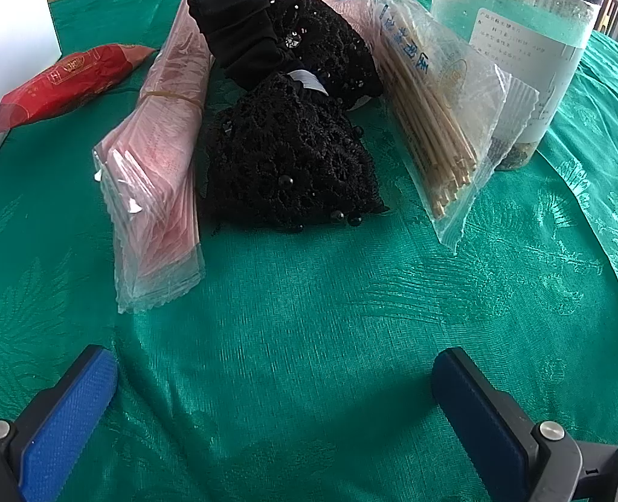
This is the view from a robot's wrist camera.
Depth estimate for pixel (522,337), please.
5.3 inches.

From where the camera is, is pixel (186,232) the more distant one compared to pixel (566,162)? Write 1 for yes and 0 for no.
0

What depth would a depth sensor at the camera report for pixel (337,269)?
5.8 inches.

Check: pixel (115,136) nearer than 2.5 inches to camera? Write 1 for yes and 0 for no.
0

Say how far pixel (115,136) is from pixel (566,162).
10.4 inches.

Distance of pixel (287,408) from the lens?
4.5 inches.

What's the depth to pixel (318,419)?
4.5 inches.

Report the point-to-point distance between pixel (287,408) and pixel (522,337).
3.9 inches.

